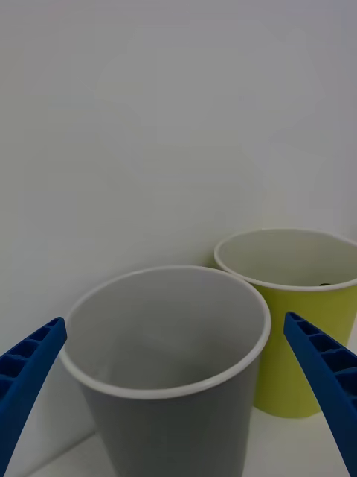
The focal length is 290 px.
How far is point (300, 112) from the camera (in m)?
0.510
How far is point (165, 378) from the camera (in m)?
0.411
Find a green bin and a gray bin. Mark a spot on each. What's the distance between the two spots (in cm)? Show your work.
Green bin: at (287, 359), depth ≈ 37.4 cm
Gray bin: at (167, 357), depth ≈ 40.4 cm
Gap in the image plane ≈ 15.5 cm
Depth gap = 40.4 - 37.4 = 3.0 cm
Straight-line distance = √(gap in the image plane² + depth gap²) = √(15.5² + 3.0²) = 15.8 cm
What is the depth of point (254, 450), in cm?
37.9
